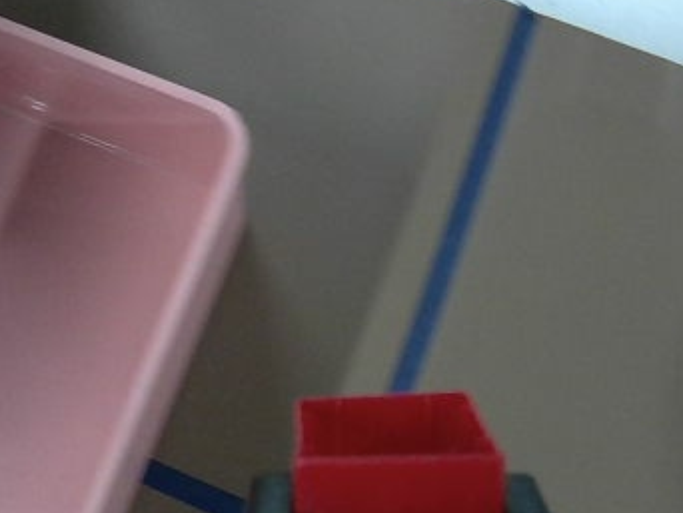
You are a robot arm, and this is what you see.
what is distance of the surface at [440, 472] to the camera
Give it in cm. From where the picture was taken, the surface at [440, 472] is about 13.8 centimeters away.
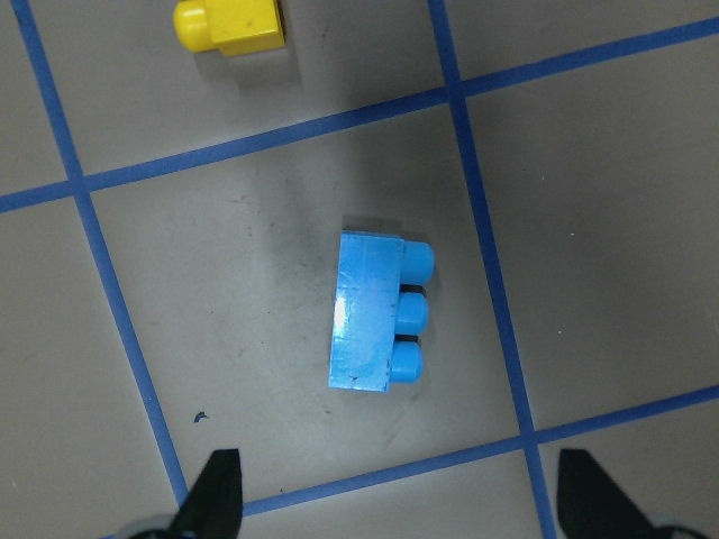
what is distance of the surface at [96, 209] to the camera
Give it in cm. From where the picture was taken, the surface at [96, 209] is about 32.4 centimeters away.
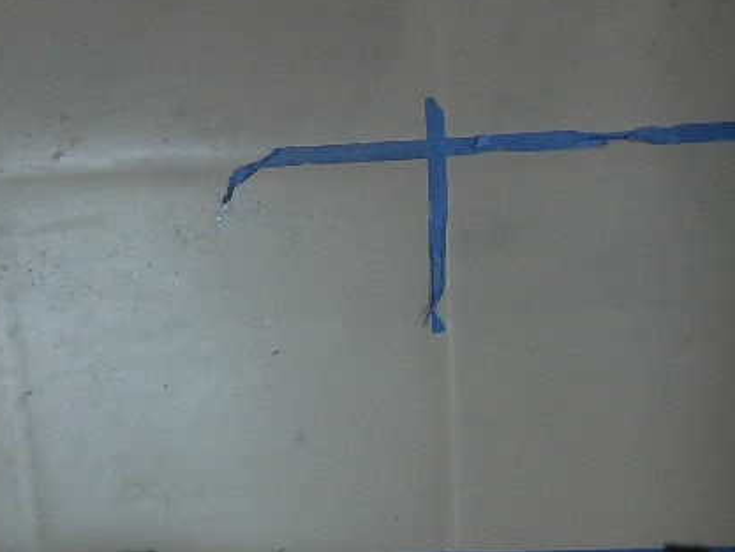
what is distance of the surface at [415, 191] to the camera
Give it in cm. From where the picture was taken, the surface at [415, 191] is about 44.6 centimeters away.
